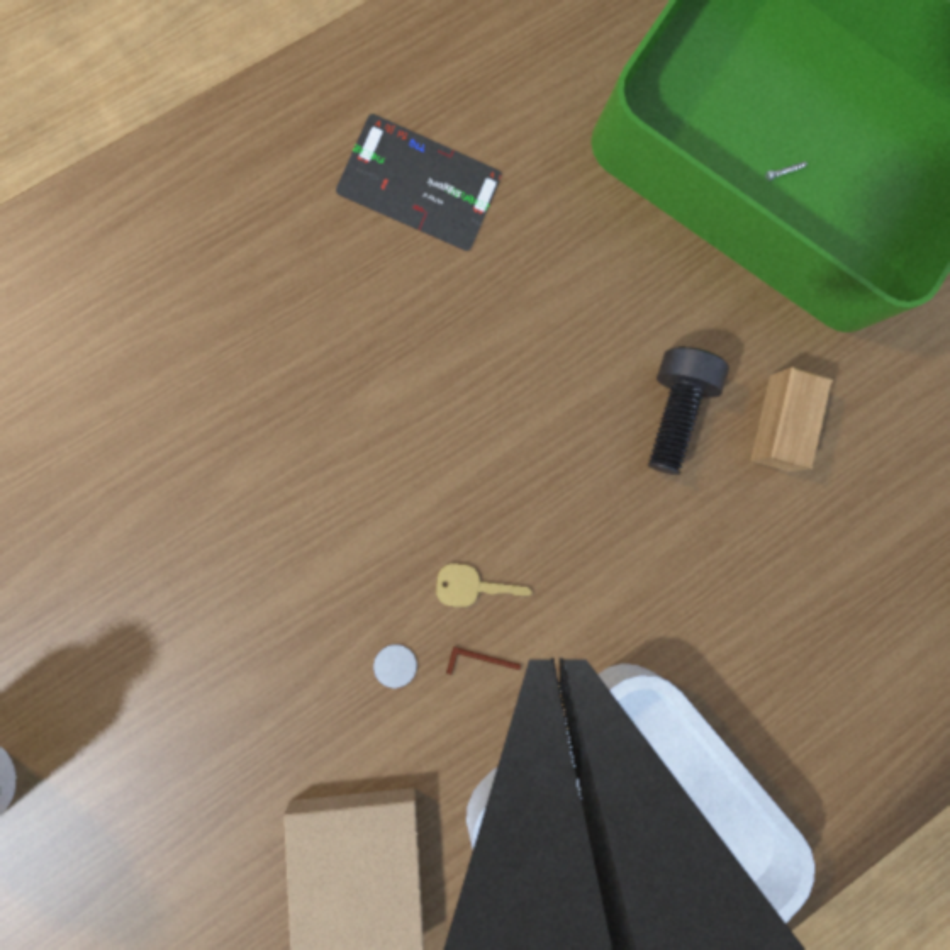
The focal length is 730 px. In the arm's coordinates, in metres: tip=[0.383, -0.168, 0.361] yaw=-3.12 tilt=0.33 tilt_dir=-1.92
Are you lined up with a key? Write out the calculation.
Key: at (469, 586)
Spot straight below the gripper: (450, 566)
Gap right in the image ≈ 0.011 m
Gap up in the image ≈ -0.011 m
Image right, in the arm's axes = (cos(yaw), sin(yaw)) = (cos(-3.12), sin(-3.12)) = (-1.000, -0.022)
Image up, in the arm's axes = (-sin(yaw), cos(yaw)) = (0.022, -1.000)
Move = gap right * image right + gap up * image up = 0.011 * (-1.000, -0.022) + (-0.011) * (0.022, -1.000) = (-0.011, 0.011) m
Target = tip + move = (0.383, -0.168) + (-0.011, 0.011) = (0.372, -0.157) m
Length of the move = sqrt((-0.011)^2 + 0.011^2) = 0.016 m
Lined up (within 0.02 m)? 0.016 < 0.02, so yes
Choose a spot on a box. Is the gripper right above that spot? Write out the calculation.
Box: at (353, 872)
Spot straight below the gripper: (450, 566)
Gap right in the image ≈ -0.053 m
Gap up in the image ≈ -0.158 m
Image right, in the arm's axes = (cos(yaw), sin(yaw)) = (cos(-3.12), sin(-3.12)) = (-1.000, -0.022)
Image up, in the arm's axes = (-sin(yaw), cos(yaw)) = (0.022, -1.000)
Move = gap right * image right + gap up * image up = -0.053 * (-1.000, -0.022) + (-0.158) * (0.022, -1.000) = (0.050, 0.159) m
Target = tip + move = (0.383, -0.168) + (0.050, 0.159) = (0.433, -0.009) m
Length of the move = sqrt(0.050^2 + 0.159^2) = 0.167 m
Lined up (within 0.02 m)? 0.167 >= 0.02, so no
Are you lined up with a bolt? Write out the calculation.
Bolt: at (687, 389)
Spot straight below the gripper: (450, 566)
Gap right in the image ≈ 0.134 m
Gap up in the image ≈ 0.100 m
Image right, in the arm's axes = (cos(yaw), sin(yaw)) = (cos(-3.12), sin(-3.12)) = (-1.000, -0.022)
Image up, in the arm's axes = (-sin(yaw), cos(yaw)) = (0.022, -1.000)
Move = gap right * image right + gap up * image up = 0.134 * (-1.000, -0.022) + 0.100 * (0.022, -1.000) = (-0.132, -0.103) m
Target = tip + move = (0.383, -0.168) + (-0.132, -0.103) = (0.251, -0.271) m
Length of the move = sqrt((-0.132)^2 + (-0.103)^2) = 0.167 m
Lined up (within 0.02 m)? 0.167 >= 0.02, so no
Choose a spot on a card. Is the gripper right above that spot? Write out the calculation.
Card: at (419, 182)
Spot straight below the gripper: (450, 566)
Gap right in the image ≈ -0.016 m
Gap up in the image ≈ 0.226 m
Image right, in the arm's axes = (cos(yaw), sin(yaw)) = (cos(-3.12), sin(-3.12)) = (-1.000, -0.022)
Image up, in the arm's axes = (-sin(yaw), cos(yaw)) = (0.022, -1.000)
Move = gap right * image right + gap up * image up = -0.016 * (-1.000, -0.022) + 0.226 * (0.022, -1.000) = (0.021, -0.226) m
Target = tip + move = (0.383, -0.168) + (0.021, -0.226) = (0.404, -0.394) m
Length of the move = sqrt(0.021^2 + (-0.226)^2) = 0.227 m
Lined up (within 0.02 m)? 0.227 >= 0.02, so no
